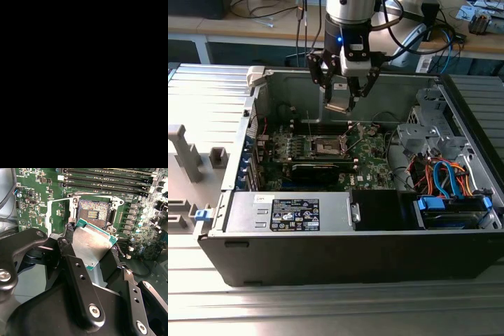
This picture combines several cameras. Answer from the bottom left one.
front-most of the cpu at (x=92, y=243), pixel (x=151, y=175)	The cpu at (x=92, y=243).
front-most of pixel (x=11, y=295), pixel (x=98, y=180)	Pixel (x=11, y=295).
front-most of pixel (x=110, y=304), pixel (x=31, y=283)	Pixel (x=110, y=304).
